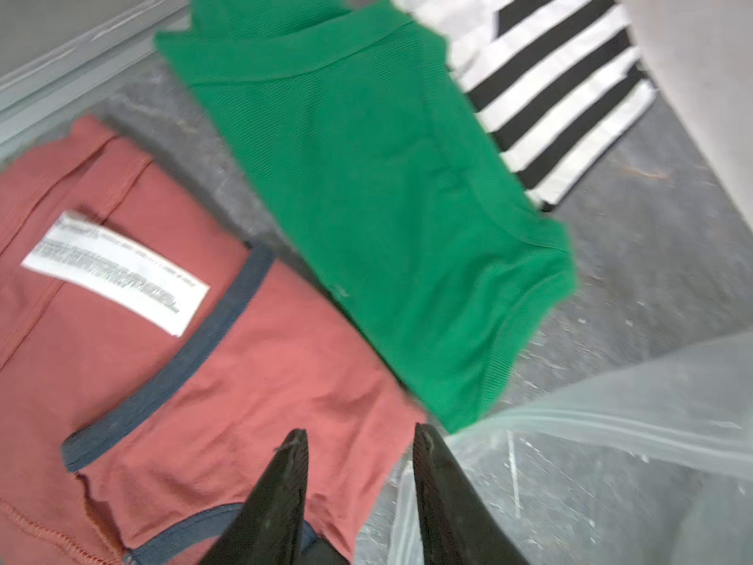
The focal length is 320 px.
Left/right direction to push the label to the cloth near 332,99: right.
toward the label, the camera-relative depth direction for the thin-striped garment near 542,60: closer
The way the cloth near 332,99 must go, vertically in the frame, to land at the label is down.
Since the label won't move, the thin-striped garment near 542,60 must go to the left in the image to meet it.
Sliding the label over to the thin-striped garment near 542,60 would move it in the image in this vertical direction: up.
